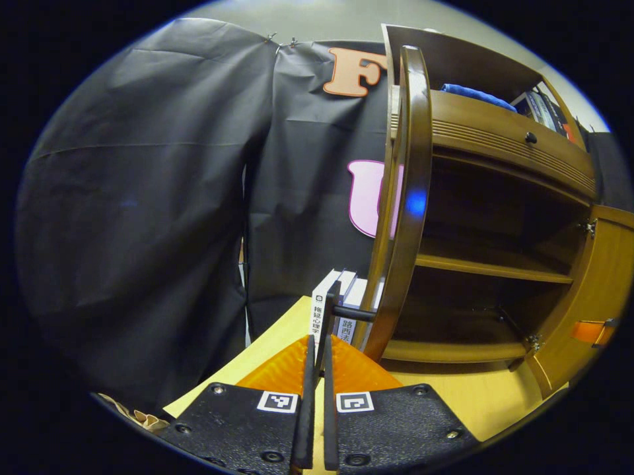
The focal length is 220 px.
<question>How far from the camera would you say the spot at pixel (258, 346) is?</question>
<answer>0.511 m.</answer>
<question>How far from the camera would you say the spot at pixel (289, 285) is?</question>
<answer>0.726 m.</answer>
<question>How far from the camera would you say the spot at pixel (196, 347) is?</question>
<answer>0.498 m.</answer>
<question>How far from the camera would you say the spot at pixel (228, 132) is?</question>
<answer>0.466 m.</answer>
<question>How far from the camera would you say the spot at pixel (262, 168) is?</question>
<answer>0.596 m.</answer>
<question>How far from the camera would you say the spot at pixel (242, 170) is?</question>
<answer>0.535 m.</answer>
